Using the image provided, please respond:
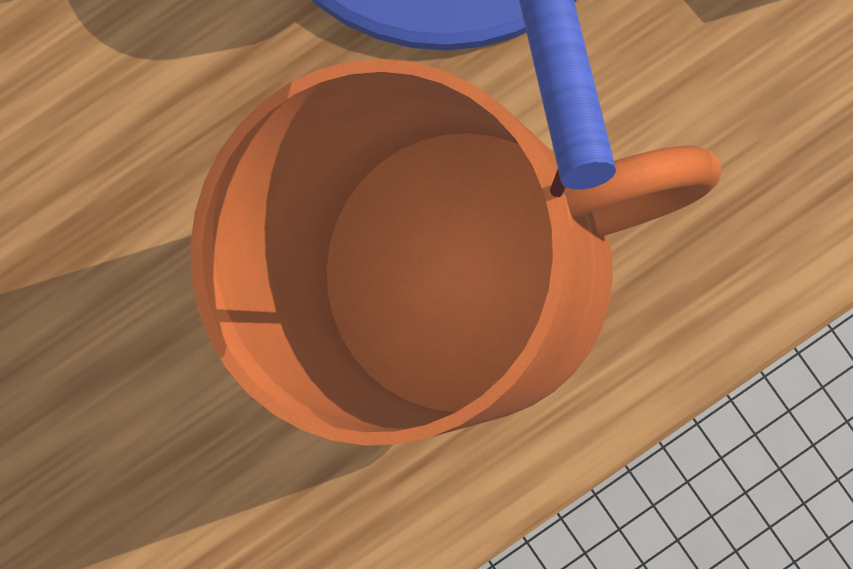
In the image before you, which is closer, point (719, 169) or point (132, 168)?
point (719, 169)

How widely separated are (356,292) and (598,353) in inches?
3.70

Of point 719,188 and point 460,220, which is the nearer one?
point 460,220

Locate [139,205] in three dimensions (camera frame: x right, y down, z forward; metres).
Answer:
(-0.097, -0.027, 0.536)

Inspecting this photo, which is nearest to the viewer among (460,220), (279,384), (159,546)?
(279,384)

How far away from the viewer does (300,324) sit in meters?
0.444

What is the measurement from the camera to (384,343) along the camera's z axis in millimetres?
478

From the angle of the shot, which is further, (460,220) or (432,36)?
(432,36)

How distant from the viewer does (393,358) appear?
1.566ft

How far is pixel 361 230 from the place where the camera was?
48.1 cm

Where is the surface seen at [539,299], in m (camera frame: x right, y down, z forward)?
(0.033, 0.004, 0.469)

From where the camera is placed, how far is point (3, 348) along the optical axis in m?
0.532

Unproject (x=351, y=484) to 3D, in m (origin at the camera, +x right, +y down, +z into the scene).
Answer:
(-0.025, 0.066, 0.525)

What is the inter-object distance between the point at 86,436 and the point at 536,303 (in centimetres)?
16.3

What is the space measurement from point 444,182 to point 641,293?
0.301ft

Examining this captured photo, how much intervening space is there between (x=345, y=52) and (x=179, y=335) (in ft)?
0.363

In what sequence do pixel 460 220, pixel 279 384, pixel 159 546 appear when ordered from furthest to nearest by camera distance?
pixel 159 546
pixel 460 220
pixel 279 384

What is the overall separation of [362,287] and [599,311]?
2.99 inches

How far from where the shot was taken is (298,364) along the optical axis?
0.418m

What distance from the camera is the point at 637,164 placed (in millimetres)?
372

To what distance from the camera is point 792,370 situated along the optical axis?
4.789ft

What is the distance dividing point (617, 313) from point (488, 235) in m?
0.077

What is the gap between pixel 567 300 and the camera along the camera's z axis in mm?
372
